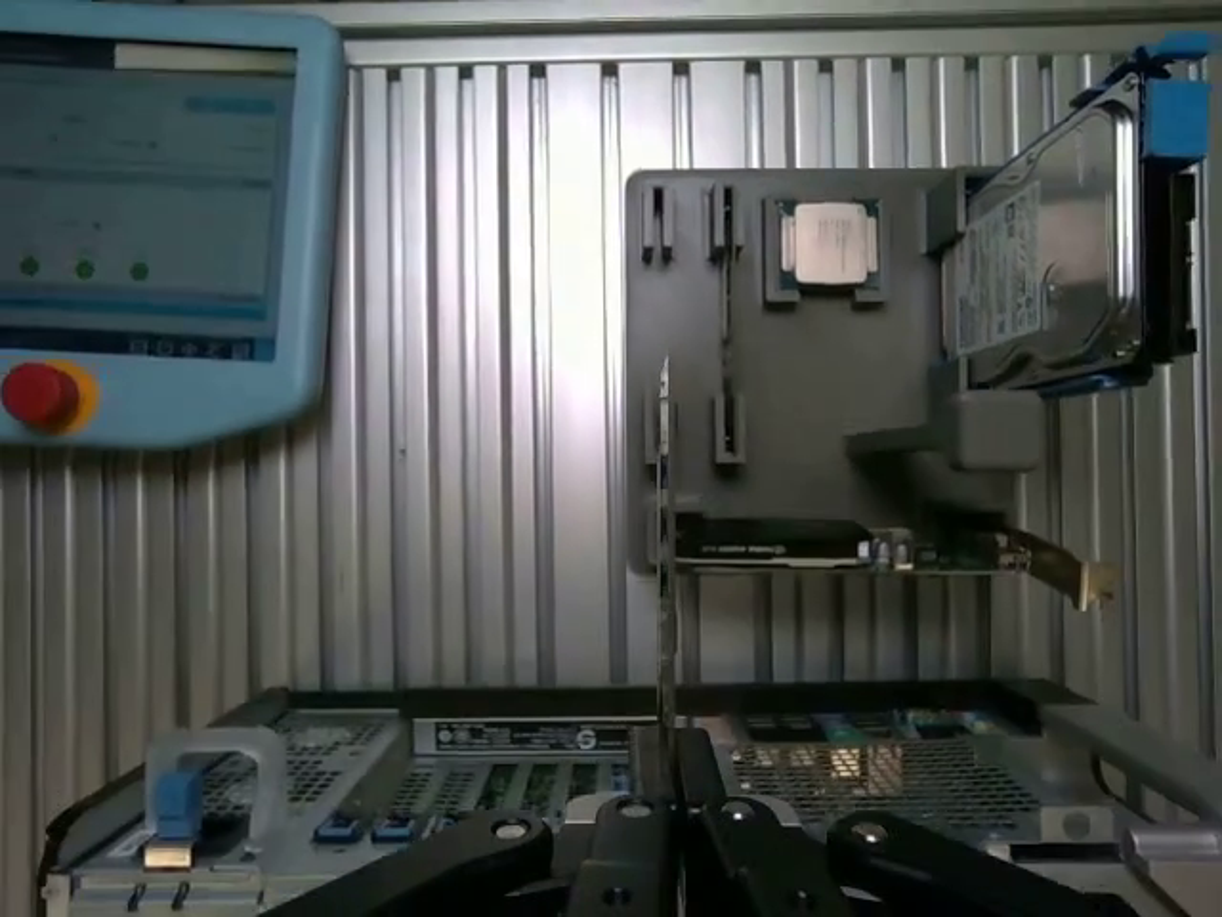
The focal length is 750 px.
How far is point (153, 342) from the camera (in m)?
0.38
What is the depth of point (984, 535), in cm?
35.0
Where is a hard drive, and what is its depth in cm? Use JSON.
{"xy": [1062, 306], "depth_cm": 28.9}
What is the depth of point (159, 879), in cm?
24.2
